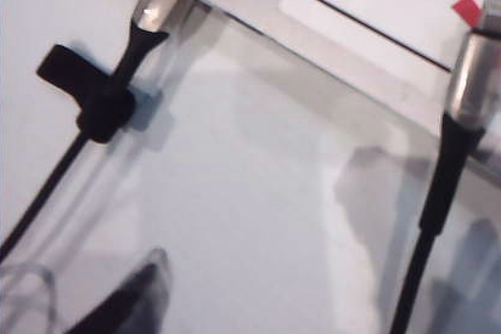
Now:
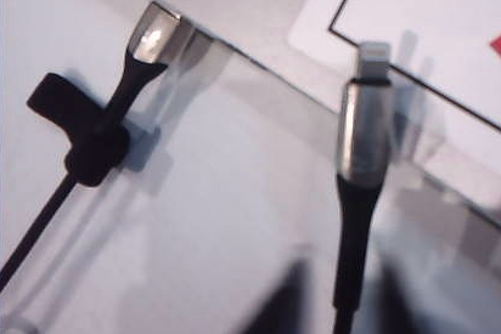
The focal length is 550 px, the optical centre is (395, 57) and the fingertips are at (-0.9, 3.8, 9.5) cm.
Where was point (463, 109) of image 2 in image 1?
[431, 62]
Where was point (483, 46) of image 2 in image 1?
[446, 9]
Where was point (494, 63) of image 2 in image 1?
[455, 23]
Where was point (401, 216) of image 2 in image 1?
[377, 155]
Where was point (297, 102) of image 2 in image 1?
[288, 62]
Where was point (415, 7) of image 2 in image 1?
out of view
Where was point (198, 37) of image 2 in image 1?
[196, 8]
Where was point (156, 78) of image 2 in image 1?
[158, 46]
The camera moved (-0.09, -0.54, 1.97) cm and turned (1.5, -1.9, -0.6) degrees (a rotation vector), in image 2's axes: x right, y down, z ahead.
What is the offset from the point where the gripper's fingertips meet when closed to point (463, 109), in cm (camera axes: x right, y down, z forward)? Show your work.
Same point in image 1: (431, 62)
Lens distortion: small
With the camera's turn undone = (431, 62) rotated by (-1.5, 1.9, 0.6) degrees = (449, 77)
Shift in y = 77 − 109 = -32 px
Pixels from centre = 77 − 57 = 20 px
Depth = (focal length × move down − pixels from centre × move ahead) / shift = (550 × (-0.54) − 20 × 1.97) / (-32) = (-297 − 39.4) / (-32) = -336.4 / (-32) = 10.5 cm
Right of the camera = (x − centre x) × depth / focal length = (463 − 395) × 10.5 / 550 = 1.3 cm
Down from the camera = (y − centre y) × depth / focal length = (109 − 57) × 10.5 / 550 = 1.0 cm
From the fingertips = (right, down, depth) − fingertips = (1.3, 1.0, 10.5) − (-0.9, 3.8, 9.5) = (2.2, -2.8, 1.0) cm
Between the fingers? no
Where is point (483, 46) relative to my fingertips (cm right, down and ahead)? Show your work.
Same point in image 1: (446, 9)
Lens distortion: small
With the camera's turn undone = (446, 9) rotated by (-1.5, 1.9, 0.6) degrees = (465, 24)
Shift in y = 24 − 46 = -22 px
Pixels from centre = 24 − 57 = -33 px
Depth = (focal length × move down − pixels from centre × move ahead) / shift = (550 × (-0.54) − (-33) × 1.97) / (-22) = (-297 − (-65.01)) / (-22) = -231.99 / (-22) = 10.5 cm
Right of the camera = (x − centre x) × depth / focal length = (483 − 395) × 10.5 / 550 = 1.7 cm
Down from the camera = (y − centre y) × depth / focal length = (46 − 57) × 10.5 / 550 = -0.2 cm
From the fingertips = (right, down, depth) − fingertips = (1.7, -0.2, 10.5) − (-0.9, 3.8, 9.5) = (2.6, -4.0, 1.0) cm
Between the fingers? no
